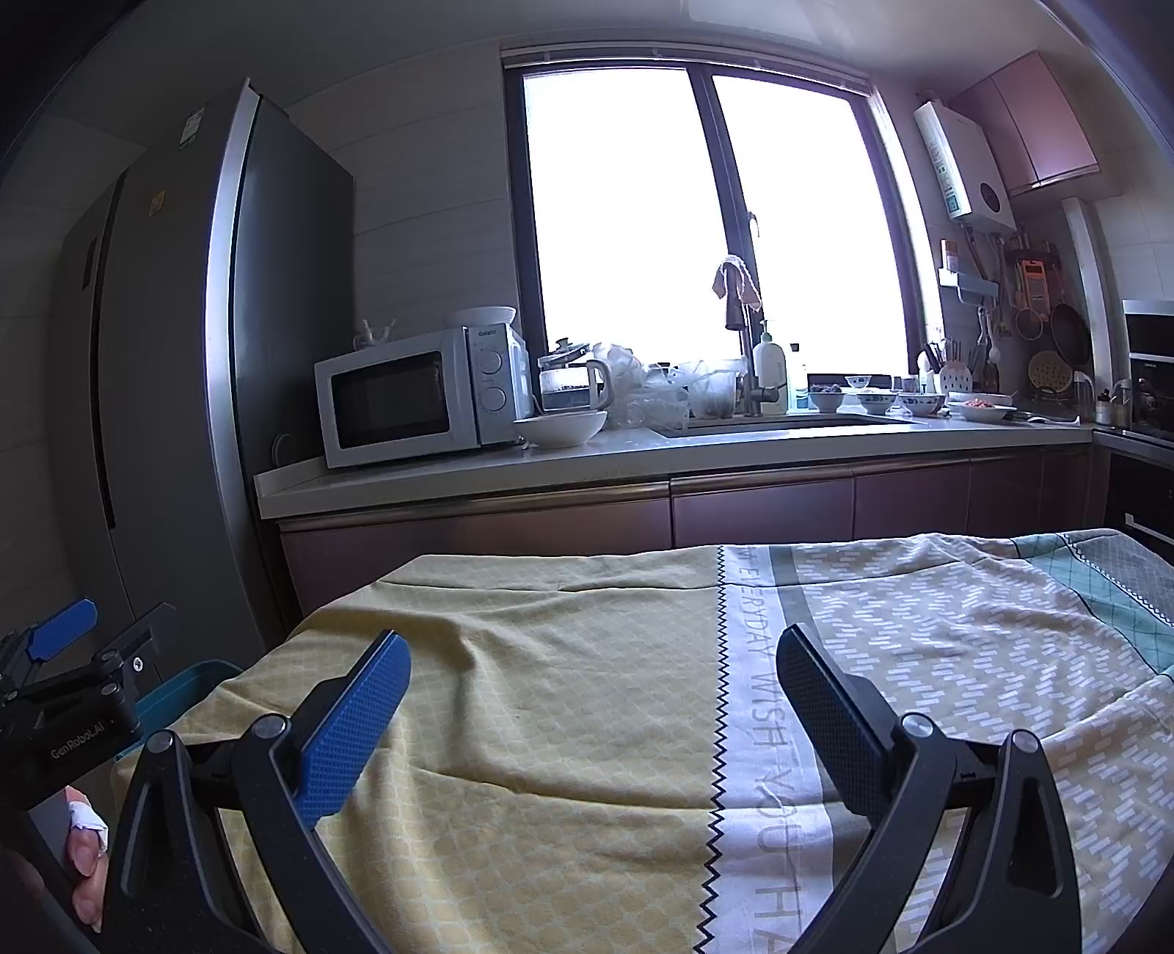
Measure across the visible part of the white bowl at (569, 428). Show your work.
Physical span ≈ 15.7 cm
Opposite edges: (519, 434), (602, 426)
Span in pixels = sqrt((602 - 519)^2 + (434 - 426)^2) = 83 px
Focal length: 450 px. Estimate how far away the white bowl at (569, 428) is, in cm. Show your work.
Distance = focal length * physical span / span in pixels = 450 * 15.7 / 83 = 85.1 cm
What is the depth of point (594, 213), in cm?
118.8
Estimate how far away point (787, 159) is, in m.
1.12
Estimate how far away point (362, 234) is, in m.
1.06
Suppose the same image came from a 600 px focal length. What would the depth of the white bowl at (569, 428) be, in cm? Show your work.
Distance = focal length * physical span / span in pixels = 600 * 15.7 / 83 = 113.5 cm
